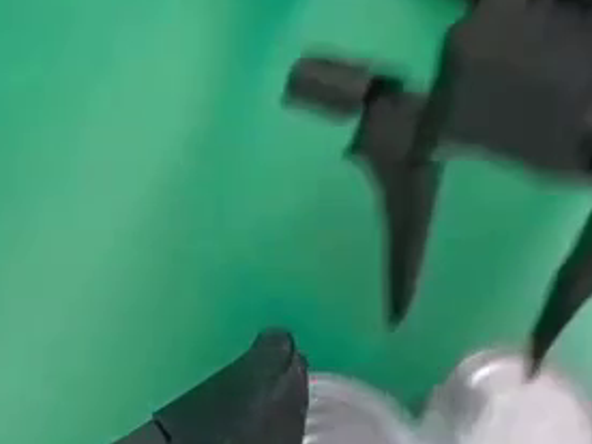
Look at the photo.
- Distance of point (16,179) from camera < 800 millimeters? Answer yes or no.
= Yes
- Distance to point (457,200) exceeds distance to point (586,378) by how much in mm? Digits only.
= 57
- Camera distance of point (391,271) in mm? Digits only.
= 282
- how far between point (487,78) and point (586,378)
Use mm. Digits only.
= 227
- From the camera, how far is point (367,198) in mm? Digits only.
= 381
- What's the camera's distance to point (537,140) in mm? Digits only.
= 192
- What's the distance to point (487,78) from the camera position in mm? Digits only.
= 189
- need distance point (457,200) to point (16,179)
Use mm. Digits only.
= 235
